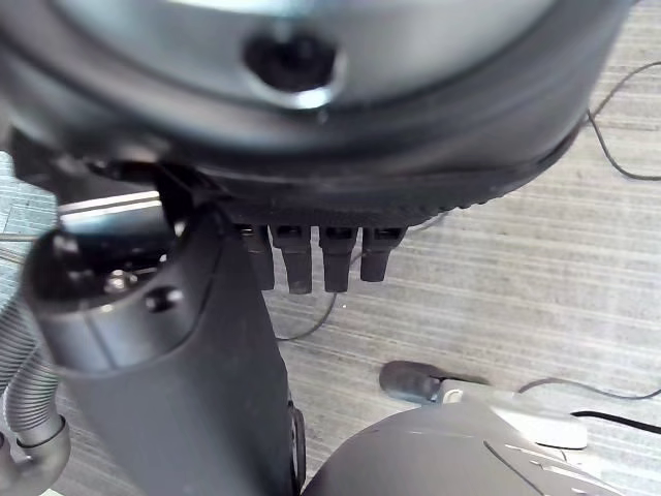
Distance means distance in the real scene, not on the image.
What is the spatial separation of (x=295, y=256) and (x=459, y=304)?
19.86 inches

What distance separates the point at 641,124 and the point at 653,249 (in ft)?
0.708

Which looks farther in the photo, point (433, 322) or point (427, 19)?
point (433, 322)

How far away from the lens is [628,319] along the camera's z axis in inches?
20.00

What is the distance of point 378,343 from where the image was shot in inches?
24.22

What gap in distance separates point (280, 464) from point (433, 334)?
1.822ft

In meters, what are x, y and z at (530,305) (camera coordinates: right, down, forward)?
(0.352, 0.082, 0.547)

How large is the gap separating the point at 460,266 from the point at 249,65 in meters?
0.596

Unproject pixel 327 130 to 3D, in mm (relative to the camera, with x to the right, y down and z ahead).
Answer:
(0, -22, 54)

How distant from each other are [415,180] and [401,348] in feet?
1.904

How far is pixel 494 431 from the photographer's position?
0.136 m

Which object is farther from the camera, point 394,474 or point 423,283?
point 423,283

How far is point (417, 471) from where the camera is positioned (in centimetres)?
9.0

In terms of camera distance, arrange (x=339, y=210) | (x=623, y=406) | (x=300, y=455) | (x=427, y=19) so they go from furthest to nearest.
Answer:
1. (x=623, y=406)
2. (x=300, y=455)
3. (x=339, y=210)
4. (x=427, y=19)

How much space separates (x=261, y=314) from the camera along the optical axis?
7.7 cm

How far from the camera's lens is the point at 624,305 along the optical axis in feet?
1.677

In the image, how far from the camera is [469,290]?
57.5 centimetres

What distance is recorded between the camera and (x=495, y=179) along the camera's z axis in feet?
0.231

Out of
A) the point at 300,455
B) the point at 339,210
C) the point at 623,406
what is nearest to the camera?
the point at 339,210

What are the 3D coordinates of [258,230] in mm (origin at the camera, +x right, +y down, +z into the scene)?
(-28, -11, 124)

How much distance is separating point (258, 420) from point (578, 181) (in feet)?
2.221

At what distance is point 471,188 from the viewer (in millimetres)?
71

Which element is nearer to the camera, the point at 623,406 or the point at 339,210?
the point at 339,210
